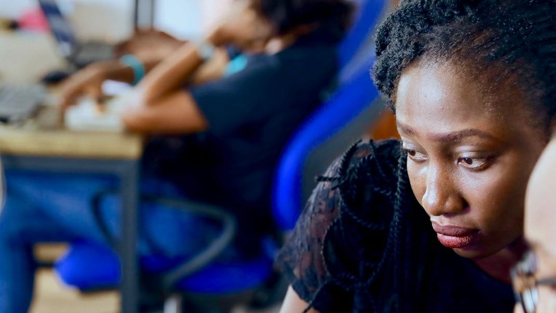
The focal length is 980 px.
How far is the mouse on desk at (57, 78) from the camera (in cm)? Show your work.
Edge pixels: (39, 82), (71, 72)
Physical size ≈ 8.9 cm
Size in pixels = √((71 − 39)² + (82 − 72)²) = 34 px
Depth = focal length × physical size ÷ size in pixels = 980 × 8.9 ÷ 34 = 256.5 cm
